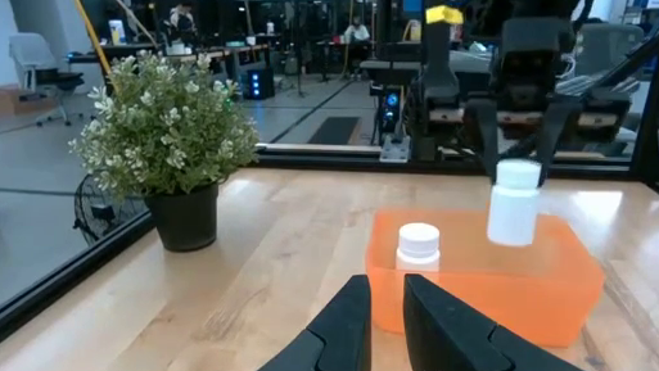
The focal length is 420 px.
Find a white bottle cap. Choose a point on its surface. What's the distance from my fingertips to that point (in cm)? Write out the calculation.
Where the fingertips would meet: pixel (384, 288), depth ≈ 11.0 cm
White bottle cap: pixel (517, 172), depth ≈ 34.6 cm
Forward = object depth - fingertip depth = 34.6 - 11.0 = 23.6 cm
Right of the fingertips ≈ 13.3 cm
Down from the fingertips ≈ -5.5 cm
Total distance = √(forward² + right² + down²) = √(23.6² + 13.3² + (-5.5)²) = 27.6 cm
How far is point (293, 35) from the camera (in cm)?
416.0
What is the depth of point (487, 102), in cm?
38.9
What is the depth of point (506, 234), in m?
0.36
